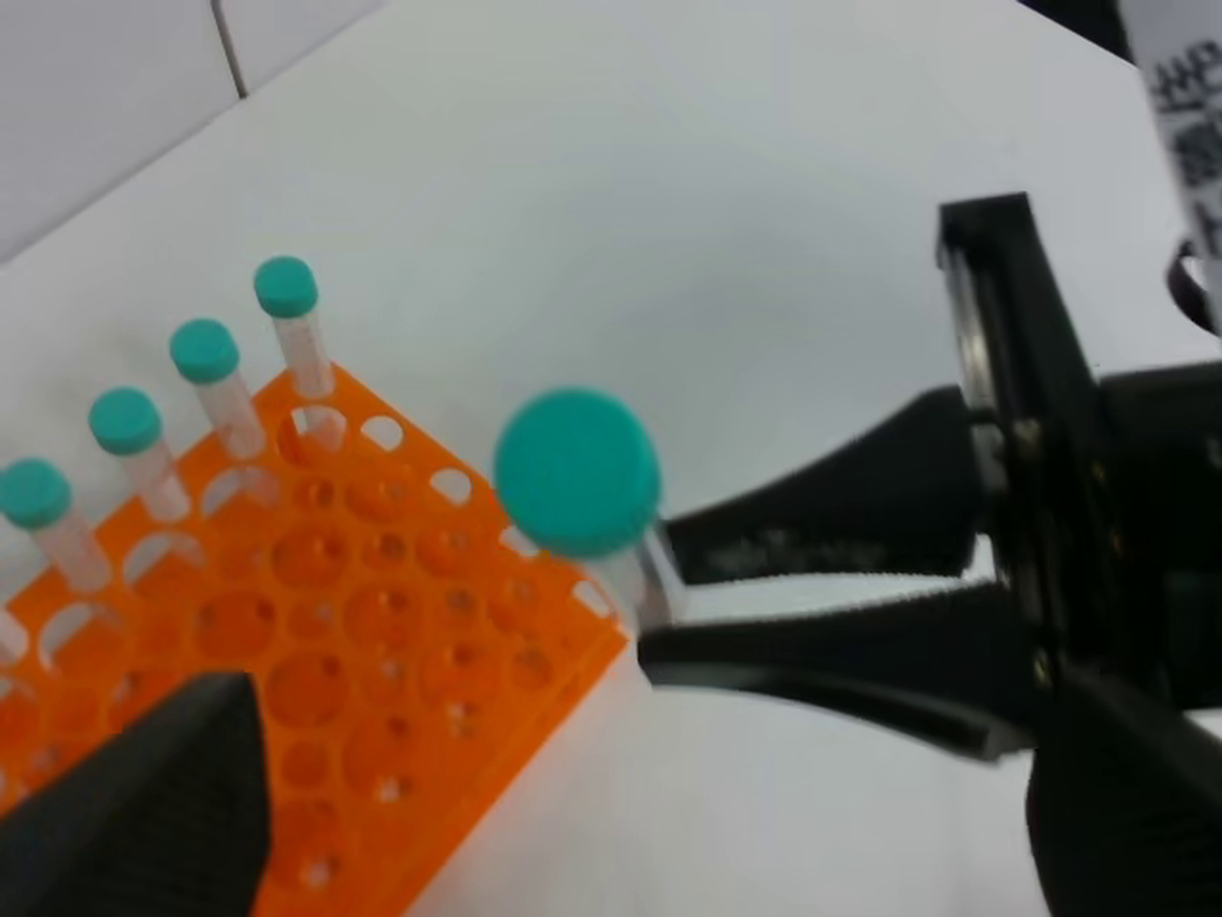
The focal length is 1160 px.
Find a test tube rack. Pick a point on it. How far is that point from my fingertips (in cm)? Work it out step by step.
Where the fingertips would meet: pixel (654, 745), depth ≈ 12.4 cm
Test tube rack: pixel (367, 677), depth ≈ 37.3 cm
Forward = object depth − fingertip depth = 37.3 − 12.4 = 24.9 cm
Right of the fingertips ≈ -8.5 cm
Down from the fingertips ≈ 3.9 cm
Straight-line distance = √(forward² + right² + down²) = √(24.9² + (-8.5)² + 3.9²) = 26.6 cm
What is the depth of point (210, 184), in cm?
53.1
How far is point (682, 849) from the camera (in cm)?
41.0
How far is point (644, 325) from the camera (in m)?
0.51
